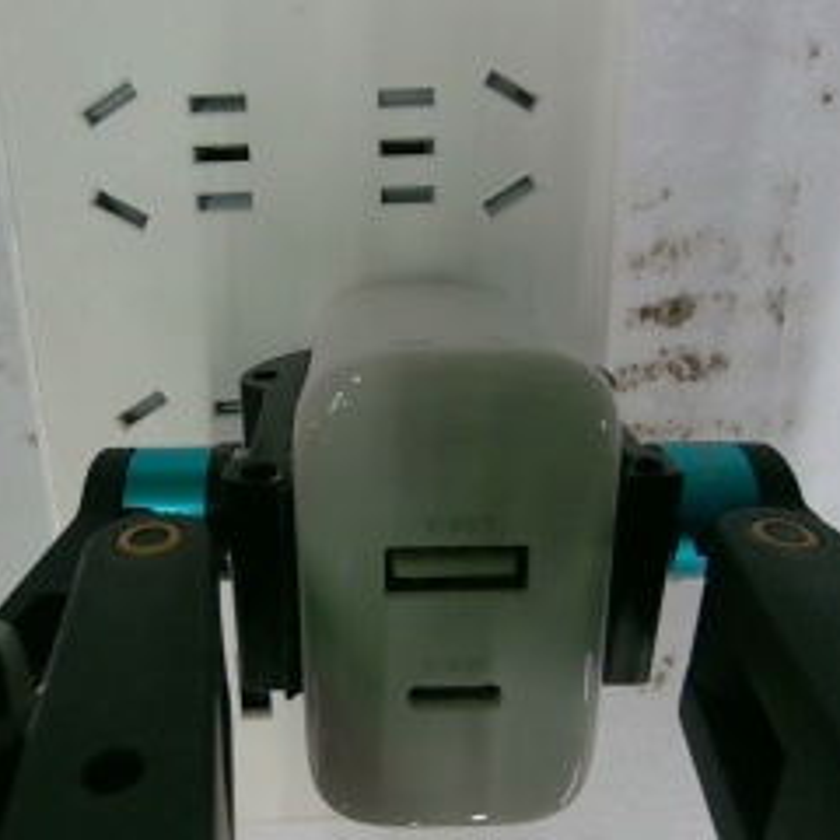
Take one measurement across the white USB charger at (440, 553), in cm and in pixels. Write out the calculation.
Physical size ≈ 3.1 cm
Edges: (299, 553), (610, 553)
Apparent size = 610 − 299 = 311 px
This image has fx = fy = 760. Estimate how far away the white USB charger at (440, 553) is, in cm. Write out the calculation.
Depth = focal length × physical size / apparent size = 760 × 3.1 / 311 = 7.6 cm
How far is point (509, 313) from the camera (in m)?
0.082
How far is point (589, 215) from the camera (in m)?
0.107
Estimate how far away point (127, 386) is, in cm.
11.1
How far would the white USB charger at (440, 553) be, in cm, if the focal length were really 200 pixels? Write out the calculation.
Depth = focal length × physical size / apparent size = 200 × 3.1 / 311 = 2.0 cm
